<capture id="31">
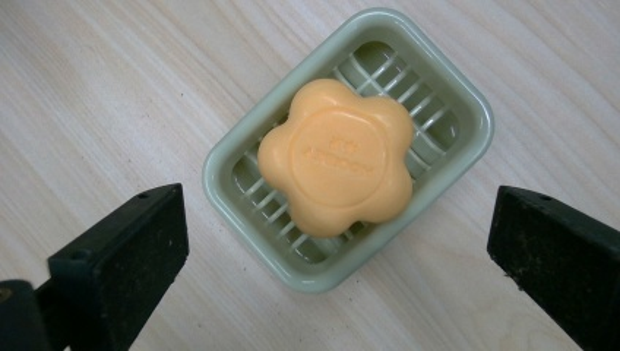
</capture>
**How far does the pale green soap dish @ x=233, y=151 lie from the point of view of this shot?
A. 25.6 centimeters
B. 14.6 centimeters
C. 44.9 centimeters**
B

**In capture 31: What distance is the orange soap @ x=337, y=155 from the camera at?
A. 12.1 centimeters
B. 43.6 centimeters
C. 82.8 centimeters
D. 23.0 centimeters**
A

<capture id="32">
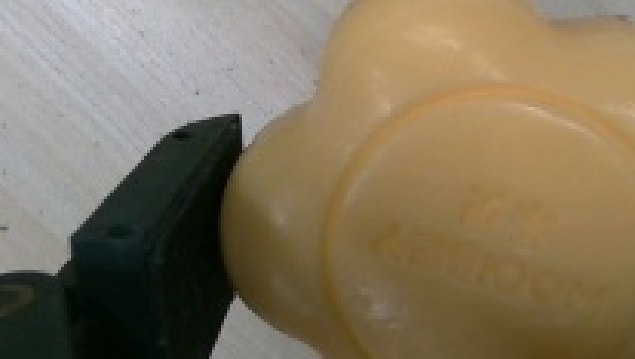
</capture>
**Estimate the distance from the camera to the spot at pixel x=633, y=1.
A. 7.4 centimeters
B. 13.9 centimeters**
B

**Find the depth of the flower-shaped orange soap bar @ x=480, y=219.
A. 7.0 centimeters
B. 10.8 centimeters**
A

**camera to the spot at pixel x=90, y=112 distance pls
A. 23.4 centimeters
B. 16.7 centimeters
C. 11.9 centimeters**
B

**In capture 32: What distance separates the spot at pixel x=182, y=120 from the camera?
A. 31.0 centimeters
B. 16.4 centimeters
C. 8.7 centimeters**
B

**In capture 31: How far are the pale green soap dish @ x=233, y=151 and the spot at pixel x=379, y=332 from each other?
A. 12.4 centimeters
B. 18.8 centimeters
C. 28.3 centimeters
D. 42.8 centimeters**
A

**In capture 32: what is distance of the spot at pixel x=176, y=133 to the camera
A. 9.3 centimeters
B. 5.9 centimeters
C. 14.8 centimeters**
A

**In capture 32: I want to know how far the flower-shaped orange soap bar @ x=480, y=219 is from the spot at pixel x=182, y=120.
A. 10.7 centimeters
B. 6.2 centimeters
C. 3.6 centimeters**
A

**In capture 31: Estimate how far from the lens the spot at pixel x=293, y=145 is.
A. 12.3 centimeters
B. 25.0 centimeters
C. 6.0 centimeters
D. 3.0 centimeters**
A

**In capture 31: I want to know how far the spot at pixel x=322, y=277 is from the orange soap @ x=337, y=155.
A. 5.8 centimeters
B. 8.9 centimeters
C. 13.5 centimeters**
A

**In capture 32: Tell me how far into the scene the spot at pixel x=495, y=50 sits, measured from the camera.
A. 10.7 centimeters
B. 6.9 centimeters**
B

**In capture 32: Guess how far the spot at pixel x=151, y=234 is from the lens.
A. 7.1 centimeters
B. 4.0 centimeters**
A

